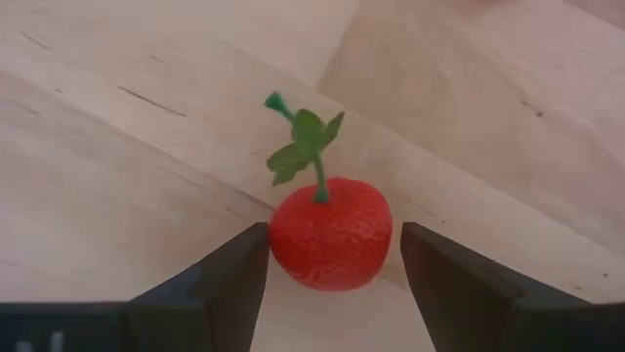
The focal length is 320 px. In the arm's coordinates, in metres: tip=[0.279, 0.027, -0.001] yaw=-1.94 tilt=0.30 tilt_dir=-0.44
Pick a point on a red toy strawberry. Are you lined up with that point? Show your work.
Red toy strawberry: pixel (330, 225)
Where the gripper would land: (340, 231)
Gap right in the picture ≈ -0.004 m
Gap up in the picture ≈ 0.006 m
Picture right, in the arm's axes = (cos(yaw), sin(yaw)) = (cos(-1.94), sin(-1.94)) = (-0.361, -0.933)
Picture up, in the arm's axes = (-sin(yaw), cos(yaw)) = (0.933, -0.361)
Move = gap right · picture right + gap up · picture up = -0.004 · (-0.361, -0.933) + 0.006 · (0.933, -0.361) = (0.007, 0.002) m
Goal = tip + move = (0.279, 0.027) + (0.007, 0.002) = (0.286, 0.029) m
Distance to move = √(0.007² + 0.002²) = 0.007 m
Lined up (within 0.02 m)? 0.007 < 0.02, so yes
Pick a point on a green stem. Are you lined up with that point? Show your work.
Green stem: pixel (322, 197)
Where the gripper would land: (340, 231)
Gap right in the picture ≈ -0.006 m
Gap up in the picture ≈ 0.014 m
Picture right, in the arm's axes = (cos(yaw), sin(yaw)) = (cos(-1.94), sin(-1.94)) = (-0.361, -0.933)
Picture up, in the arm's axes = (-sin(yaw), cos(yaw)) = (0.933, -0.361)
Move = gap right · picture right + gap up · picture up = -0.006 · (-0.361, -0.933) + 0.014 · (0.933, -0.361) = (0.015, 0.001) m
Goal = tip + move = (0.279, 0.027) + (0.015, 0.001) = (0.294, 0.028) m
Distance to move = √(0.015² + 0.001²) = 0.015 m
Lined up (within 0.02 m)? 0.015 < 0.02, so yes
